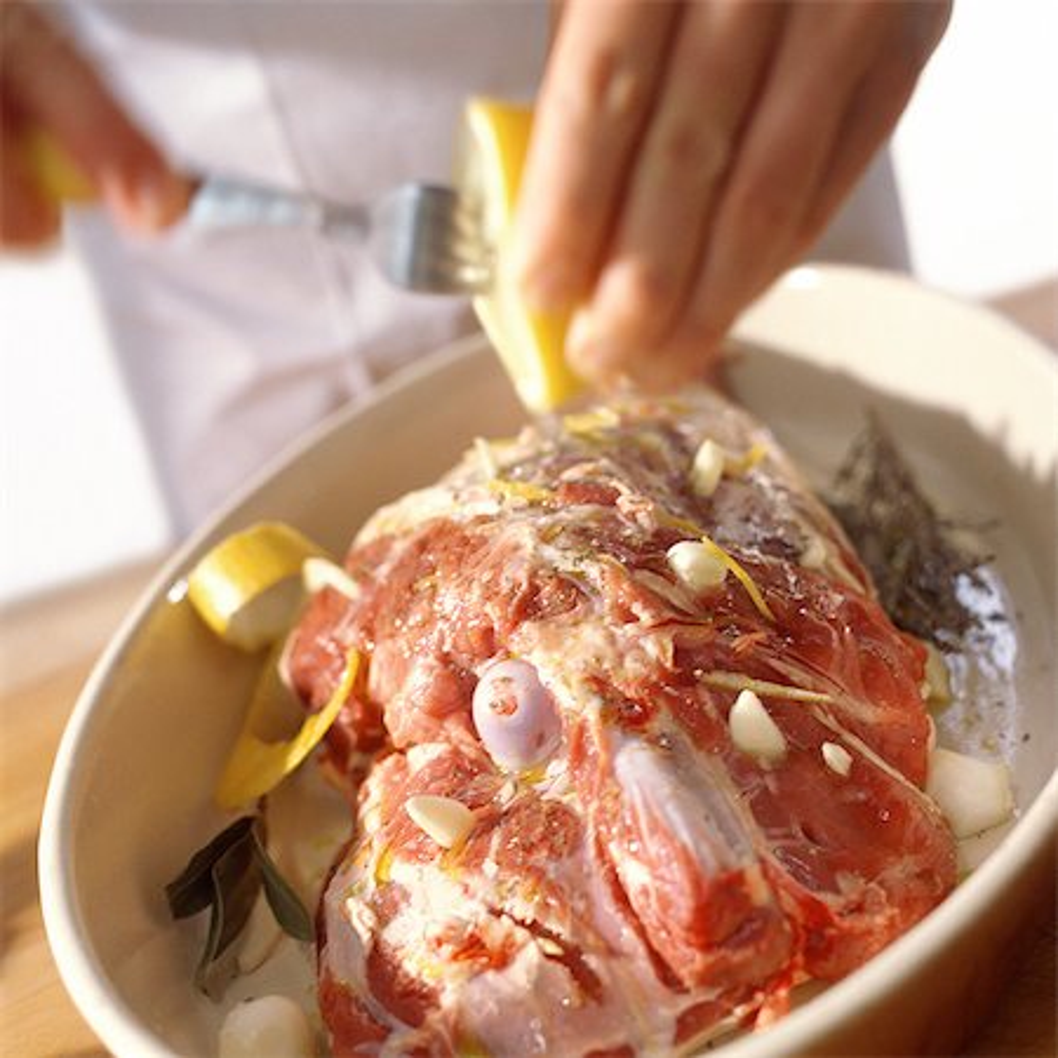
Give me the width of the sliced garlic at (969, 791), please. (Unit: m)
0.016 m

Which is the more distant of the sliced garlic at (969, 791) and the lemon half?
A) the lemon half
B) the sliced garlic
A) the lemon half

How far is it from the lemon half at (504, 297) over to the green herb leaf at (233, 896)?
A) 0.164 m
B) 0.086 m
A) 0.164 m

